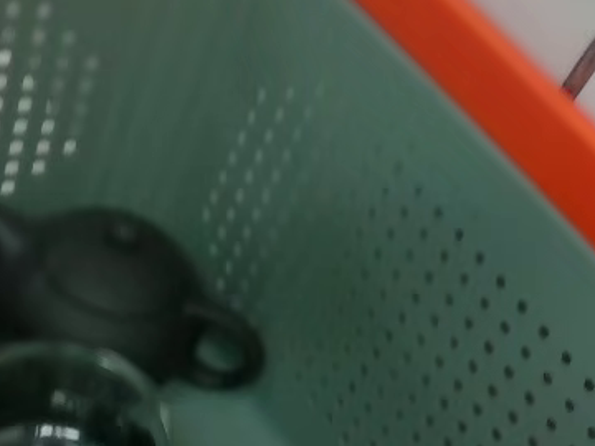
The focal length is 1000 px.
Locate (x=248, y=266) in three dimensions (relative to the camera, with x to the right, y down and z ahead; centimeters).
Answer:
(-1.9, 1.7, 39.1)

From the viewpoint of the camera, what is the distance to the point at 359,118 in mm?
329

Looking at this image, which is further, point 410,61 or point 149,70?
point 149,70

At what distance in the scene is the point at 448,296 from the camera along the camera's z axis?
315mm

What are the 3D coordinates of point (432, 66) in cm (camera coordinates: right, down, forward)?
(4.1, -4.8, 30.8)

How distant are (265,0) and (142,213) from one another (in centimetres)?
11.3

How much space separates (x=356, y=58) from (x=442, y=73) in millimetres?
33

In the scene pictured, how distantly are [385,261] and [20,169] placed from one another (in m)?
0.151

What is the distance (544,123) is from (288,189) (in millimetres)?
110

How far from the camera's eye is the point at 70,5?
0.355 meters

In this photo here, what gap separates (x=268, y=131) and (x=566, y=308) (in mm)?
134

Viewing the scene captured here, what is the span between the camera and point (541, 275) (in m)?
0.285

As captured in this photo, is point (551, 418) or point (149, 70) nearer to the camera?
point (551, 418)

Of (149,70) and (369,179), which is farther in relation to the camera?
(149,70)

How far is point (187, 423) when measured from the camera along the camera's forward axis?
38.0cm

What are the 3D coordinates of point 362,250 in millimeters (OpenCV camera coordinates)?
(22, 9, 340)

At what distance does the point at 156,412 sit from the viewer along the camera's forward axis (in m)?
0.340

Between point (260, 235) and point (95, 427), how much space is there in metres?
0.093

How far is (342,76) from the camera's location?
0.332m

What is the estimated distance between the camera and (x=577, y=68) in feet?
0.954

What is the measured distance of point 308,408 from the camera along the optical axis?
378mm
